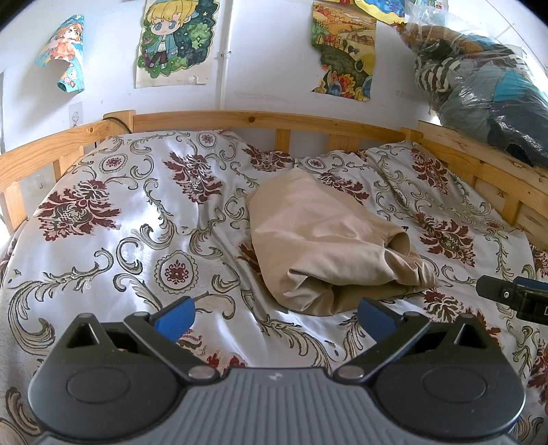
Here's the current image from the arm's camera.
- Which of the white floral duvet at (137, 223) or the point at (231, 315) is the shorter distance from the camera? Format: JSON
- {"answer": "point at (231, 315)"}
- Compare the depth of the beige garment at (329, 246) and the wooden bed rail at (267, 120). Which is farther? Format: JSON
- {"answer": "wooden bed rail"}
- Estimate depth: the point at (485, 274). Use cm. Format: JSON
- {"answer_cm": 39.4}
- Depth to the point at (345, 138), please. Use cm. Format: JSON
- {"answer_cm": 82.2}
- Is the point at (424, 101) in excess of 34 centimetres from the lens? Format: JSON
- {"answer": true}
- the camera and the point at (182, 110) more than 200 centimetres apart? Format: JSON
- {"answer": false}
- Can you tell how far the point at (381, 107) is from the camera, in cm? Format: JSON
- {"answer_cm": 84.7}
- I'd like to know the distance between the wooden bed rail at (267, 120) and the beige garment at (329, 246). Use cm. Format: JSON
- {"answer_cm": 60.6}
